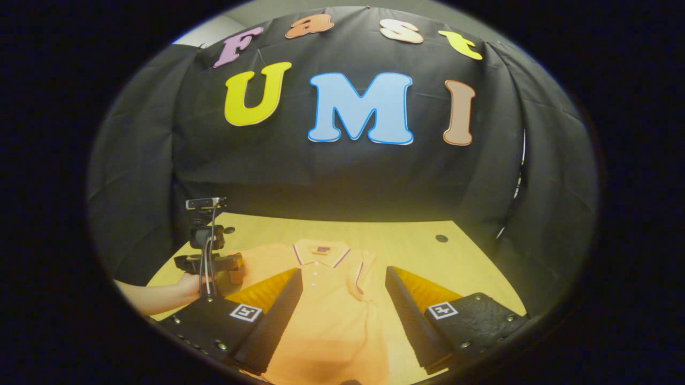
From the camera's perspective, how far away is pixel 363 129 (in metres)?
0.520

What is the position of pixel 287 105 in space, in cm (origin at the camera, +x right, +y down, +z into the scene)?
(-19.7, -36.9, 49.8)

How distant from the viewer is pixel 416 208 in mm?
665

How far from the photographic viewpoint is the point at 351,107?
489 mm

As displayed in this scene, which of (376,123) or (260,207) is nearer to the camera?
(376,123)

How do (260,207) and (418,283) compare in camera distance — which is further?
(260,207)

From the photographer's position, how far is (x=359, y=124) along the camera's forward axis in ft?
1.682

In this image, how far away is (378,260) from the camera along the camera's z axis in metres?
0.481

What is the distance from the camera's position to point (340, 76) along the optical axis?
1.468ft

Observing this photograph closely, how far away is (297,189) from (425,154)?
1.620 feet

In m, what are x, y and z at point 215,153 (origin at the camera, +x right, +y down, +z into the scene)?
(-0.549, -0.215, 0.556)

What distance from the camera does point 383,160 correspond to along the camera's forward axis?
56.8 cm

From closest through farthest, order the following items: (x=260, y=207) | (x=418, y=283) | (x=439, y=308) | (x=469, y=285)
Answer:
(x=439, y=308) → (x=418, y=283) → (x=469, y=285) → (x=260, y=207)

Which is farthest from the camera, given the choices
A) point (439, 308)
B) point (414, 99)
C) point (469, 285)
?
point (414, 99)

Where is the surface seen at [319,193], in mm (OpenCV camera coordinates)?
(-89, -17, 635)

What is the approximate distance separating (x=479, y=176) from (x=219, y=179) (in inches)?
44.51

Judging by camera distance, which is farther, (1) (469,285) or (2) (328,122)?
(2) (328,122)

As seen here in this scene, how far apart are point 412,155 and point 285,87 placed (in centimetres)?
54.2

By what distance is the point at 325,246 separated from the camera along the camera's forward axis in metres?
0.525

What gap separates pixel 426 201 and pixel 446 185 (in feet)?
0.371

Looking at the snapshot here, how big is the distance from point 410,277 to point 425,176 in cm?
56.3

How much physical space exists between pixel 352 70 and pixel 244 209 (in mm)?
772

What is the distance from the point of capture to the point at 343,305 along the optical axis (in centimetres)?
31.9
